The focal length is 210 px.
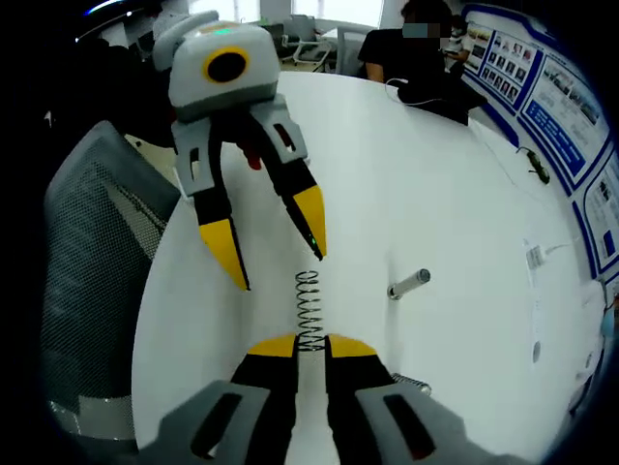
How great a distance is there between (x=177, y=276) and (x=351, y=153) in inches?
10.79

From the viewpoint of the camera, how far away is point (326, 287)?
187 mm

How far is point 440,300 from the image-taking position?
18.3 cm

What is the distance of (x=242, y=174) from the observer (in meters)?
0.244

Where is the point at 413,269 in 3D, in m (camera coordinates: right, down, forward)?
(0.108, 0.033, 0.198)

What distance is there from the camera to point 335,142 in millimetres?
282

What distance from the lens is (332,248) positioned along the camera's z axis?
0.205 metres

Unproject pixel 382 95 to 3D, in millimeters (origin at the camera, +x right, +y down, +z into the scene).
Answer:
(174, -359, 396)

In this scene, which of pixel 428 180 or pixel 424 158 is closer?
pixel 428 180

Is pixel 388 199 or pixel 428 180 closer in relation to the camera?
pixel 388 199

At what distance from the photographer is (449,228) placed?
226 mm

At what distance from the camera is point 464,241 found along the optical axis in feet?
0.715

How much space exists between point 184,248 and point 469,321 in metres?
0.338

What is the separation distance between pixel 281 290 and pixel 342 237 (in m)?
0.082

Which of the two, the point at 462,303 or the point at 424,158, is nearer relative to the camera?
the point at 462,303

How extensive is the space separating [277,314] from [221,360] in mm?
71

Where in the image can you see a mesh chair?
(92, 272)

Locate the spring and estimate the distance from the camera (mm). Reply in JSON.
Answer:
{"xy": [308, 308], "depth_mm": 177}

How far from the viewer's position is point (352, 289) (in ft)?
0.613
